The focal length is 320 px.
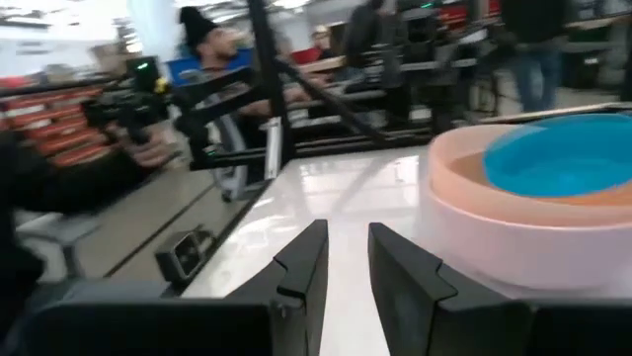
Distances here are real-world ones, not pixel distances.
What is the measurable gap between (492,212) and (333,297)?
166 mm

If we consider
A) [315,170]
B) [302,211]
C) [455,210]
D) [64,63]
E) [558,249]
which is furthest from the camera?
[64,63]

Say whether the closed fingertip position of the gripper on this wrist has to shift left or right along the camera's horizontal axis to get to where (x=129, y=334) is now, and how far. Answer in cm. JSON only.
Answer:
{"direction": "left", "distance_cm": 3.2}

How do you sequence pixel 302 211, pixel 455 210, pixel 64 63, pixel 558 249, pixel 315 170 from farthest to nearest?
1. pixel 64 63
2. pixel 315 170
3. pixel 302 211
4. pixel 455 210
5. pixel 558 249

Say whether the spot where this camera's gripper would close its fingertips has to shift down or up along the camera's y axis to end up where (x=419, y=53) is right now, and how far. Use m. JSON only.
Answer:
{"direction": "up", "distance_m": 0.228}

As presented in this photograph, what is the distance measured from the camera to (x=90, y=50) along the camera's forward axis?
304.6 centimetres

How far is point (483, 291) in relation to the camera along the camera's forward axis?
0.203 feet

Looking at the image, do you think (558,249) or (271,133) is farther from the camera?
(271,133)

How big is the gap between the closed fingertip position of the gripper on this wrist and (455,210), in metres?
0.169

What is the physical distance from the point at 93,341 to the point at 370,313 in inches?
11.02

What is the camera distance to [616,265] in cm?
19.6

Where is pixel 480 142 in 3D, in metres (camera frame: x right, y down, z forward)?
(0.181, -0.040, 0.354)

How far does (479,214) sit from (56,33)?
3852mm

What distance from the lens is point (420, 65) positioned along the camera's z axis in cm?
53.5

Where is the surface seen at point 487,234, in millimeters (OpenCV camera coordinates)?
(122, 40, 229)

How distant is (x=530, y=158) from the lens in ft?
1.044

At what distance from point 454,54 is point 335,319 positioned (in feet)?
1.496

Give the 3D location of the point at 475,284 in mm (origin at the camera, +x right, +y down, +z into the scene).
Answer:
(32, 21, 65)

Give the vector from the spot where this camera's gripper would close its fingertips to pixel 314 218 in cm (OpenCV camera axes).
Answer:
(-1.4, 4.0, 37.7)

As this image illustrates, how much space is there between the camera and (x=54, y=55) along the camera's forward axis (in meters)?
2.855

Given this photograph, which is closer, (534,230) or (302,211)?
(534,230)

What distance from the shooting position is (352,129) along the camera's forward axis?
75.6 cm

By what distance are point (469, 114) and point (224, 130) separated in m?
0.572

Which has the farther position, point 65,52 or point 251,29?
point 65,52

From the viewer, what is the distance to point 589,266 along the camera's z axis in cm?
20.0

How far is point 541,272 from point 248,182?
56.3 cm

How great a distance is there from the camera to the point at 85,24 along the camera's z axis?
301.5 cm
